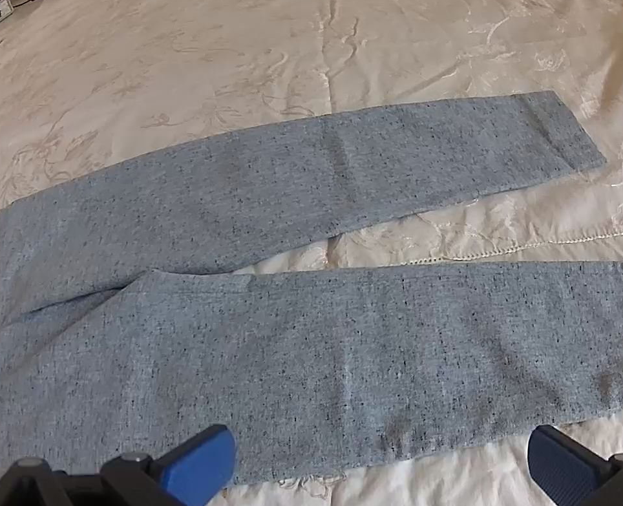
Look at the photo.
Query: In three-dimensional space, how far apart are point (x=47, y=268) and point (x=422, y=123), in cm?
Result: 43.9 centimeters
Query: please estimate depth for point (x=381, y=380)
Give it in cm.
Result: 34.9 centimeters
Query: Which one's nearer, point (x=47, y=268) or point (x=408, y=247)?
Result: point (x=408, y=247)
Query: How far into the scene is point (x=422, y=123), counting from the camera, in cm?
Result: 50.2 centimeters
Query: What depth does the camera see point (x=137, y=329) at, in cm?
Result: 41.3 centimeters
